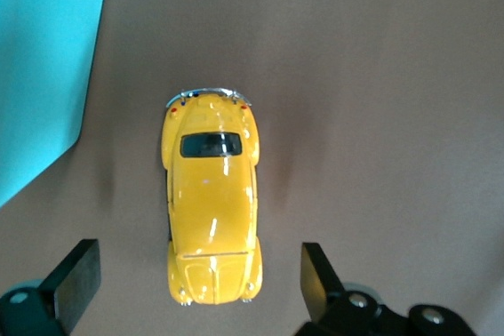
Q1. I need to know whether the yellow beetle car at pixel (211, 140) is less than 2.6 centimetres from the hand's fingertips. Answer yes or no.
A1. No

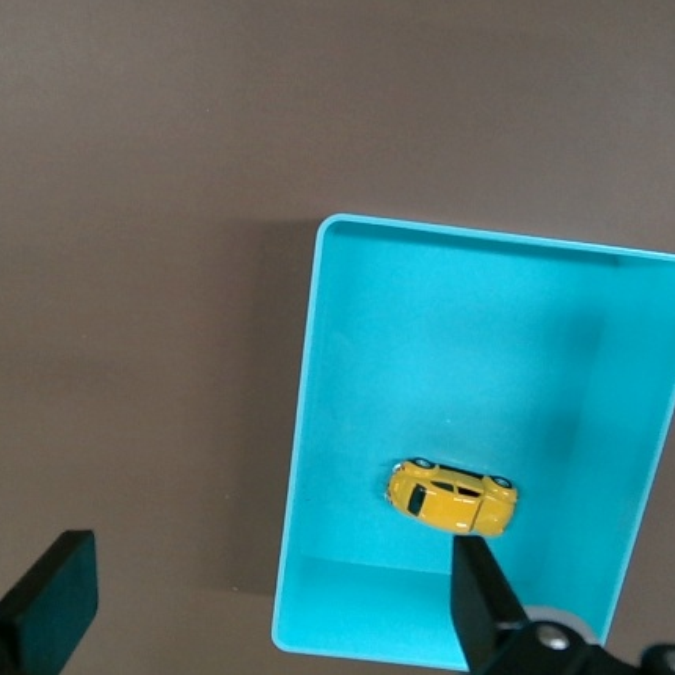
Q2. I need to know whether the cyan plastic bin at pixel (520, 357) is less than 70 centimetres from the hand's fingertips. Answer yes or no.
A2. Yes

